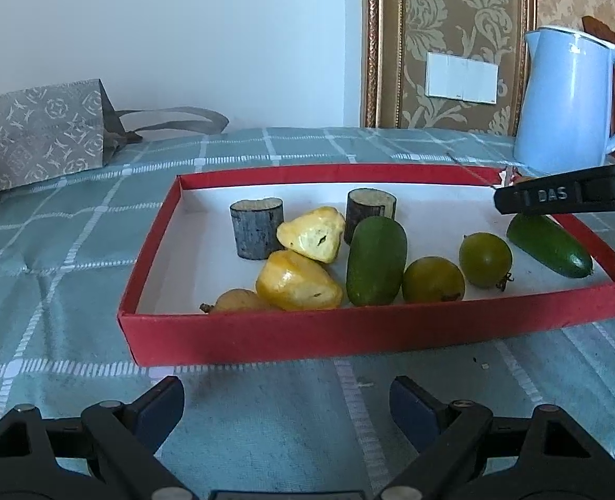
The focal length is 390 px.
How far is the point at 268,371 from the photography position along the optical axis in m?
0.176

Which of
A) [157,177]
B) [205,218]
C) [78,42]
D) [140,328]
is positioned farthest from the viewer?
[78,42]

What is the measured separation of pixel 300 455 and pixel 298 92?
721 mm

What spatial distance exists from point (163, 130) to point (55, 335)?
471 millimetres

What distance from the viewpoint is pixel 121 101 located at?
668 mm

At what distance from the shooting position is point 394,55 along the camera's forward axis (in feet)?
2.123

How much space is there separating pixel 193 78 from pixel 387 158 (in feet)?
1.432

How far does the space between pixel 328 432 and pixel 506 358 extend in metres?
0.106

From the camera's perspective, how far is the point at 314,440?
5.67 inches

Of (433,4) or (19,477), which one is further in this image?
(433,4)

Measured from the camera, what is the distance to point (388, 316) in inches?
6.59

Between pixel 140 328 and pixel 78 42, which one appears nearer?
pixel 140 328

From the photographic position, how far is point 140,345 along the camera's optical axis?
0.162m

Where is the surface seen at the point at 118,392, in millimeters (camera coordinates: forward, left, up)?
(159, 88, -65)

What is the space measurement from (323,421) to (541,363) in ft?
0.412

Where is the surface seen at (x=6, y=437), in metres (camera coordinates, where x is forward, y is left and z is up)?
(0.065, 0.072, -0.043)

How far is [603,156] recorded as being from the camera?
470mm

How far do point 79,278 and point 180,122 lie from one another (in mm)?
391

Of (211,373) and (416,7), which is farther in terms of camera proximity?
(416,7)

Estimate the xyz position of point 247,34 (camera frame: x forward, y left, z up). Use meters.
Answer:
(0.665, 0.108, 0.415)

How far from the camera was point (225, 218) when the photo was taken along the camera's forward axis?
30.9 cm

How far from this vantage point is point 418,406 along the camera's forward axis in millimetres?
109

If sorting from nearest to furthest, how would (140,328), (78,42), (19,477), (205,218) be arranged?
(19,477) → (140,328) → (205,218) → (78,42)
